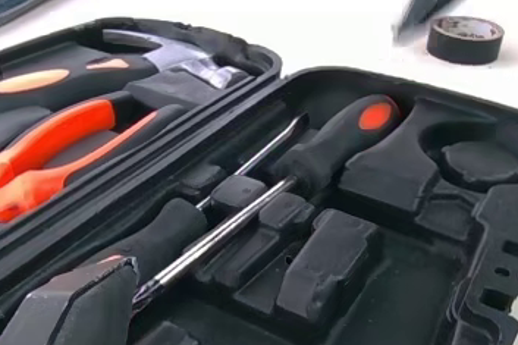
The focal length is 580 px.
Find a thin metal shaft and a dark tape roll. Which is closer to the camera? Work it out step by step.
Thin metal shaft: pixel (234, 223), depth ~ 21.2 cm
Dark tape roll: pixel (458, 40), depth ~ 39.1 cm
Compare the depths: 21.2 < 39.1
Closer: thin metal shaft
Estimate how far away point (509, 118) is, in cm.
27.4
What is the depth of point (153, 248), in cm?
20.2
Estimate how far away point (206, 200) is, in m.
0.230
